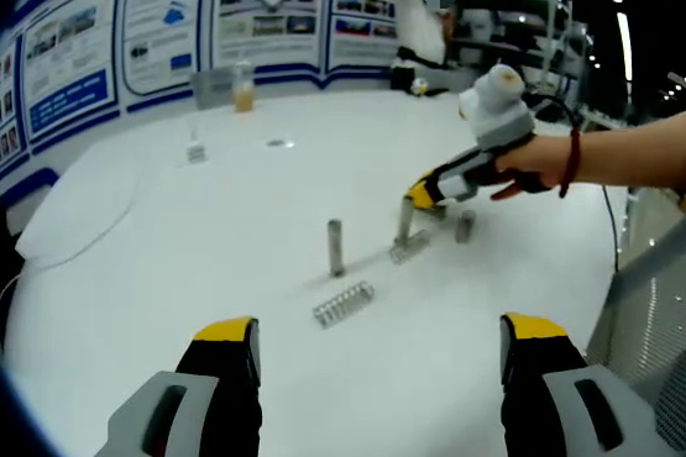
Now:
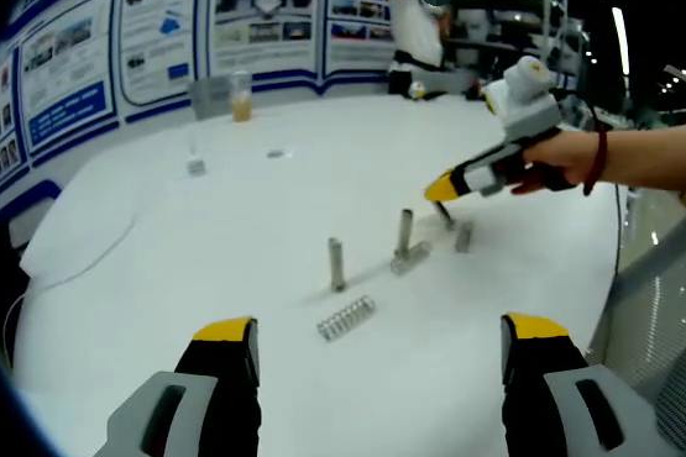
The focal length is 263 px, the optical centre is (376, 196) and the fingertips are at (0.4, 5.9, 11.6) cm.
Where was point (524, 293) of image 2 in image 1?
[523, 287]
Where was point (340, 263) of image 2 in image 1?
[339, 249]
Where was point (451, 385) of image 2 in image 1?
[450, 378]
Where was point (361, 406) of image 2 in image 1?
[358, 396]
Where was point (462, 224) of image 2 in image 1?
[462, 213]
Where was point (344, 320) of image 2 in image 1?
[341, 305]
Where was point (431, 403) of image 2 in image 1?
[430, 395]
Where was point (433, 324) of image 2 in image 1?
[432, 313]
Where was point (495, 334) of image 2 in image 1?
[494, 331]
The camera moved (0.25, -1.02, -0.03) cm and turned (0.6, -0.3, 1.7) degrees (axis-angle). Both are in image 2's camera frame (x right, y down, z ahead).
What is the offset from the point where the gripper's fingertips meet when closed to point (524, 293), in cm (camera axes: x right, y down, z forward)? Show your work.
Same point in image 1: (523, 287)
Lens distortion: too large to triangulate
Estimated depth ≈ 23.2 cm
Right of the camera ≈ 15.7 cm
Down from the camera ≈ 10.3 cm
Offset = (right, down, depth) − fingertips = (15.7, 10.3, 23.2) − (0.4, 5.9, 11.6) = (15.3, 4.4, 11.6) cm
Would the fingertips close on that exact spot? no
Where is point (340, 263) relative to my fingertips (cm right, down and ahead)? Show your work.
Same point in image 1: (339, 249)
Lens distortion: too large to triangulate
Estimated depth ≈ 22.0 cm
Right of the camera ≈ -3.1 cm
Down from the camera ≈ 5.8 cm
Offset = (right, down, depth) − fingertips = (-3.1, 5.8, 22.0) − (0.4, 5.9, 11.6) = (-3.5, -0.1, 10.4) cm
Would the fingertips close on that exact spot? no
